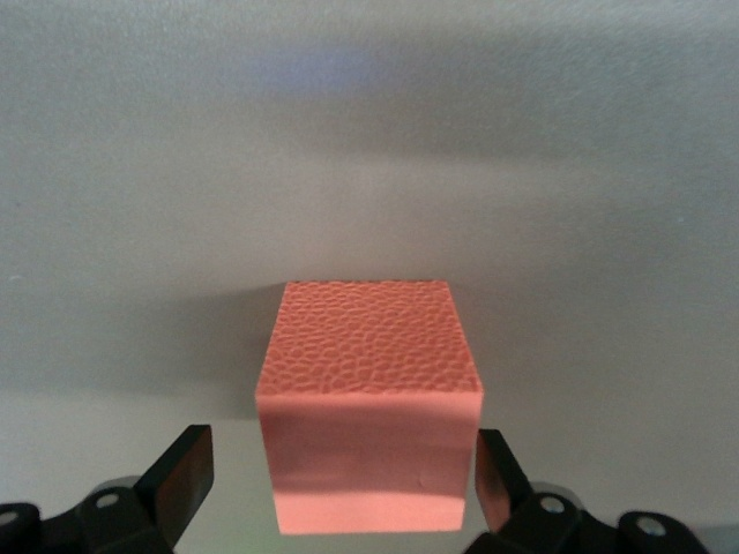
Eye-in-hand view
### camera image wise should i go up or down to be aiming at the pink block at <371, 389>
up

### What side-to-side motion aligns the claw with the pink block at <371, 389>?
right 0.010 m

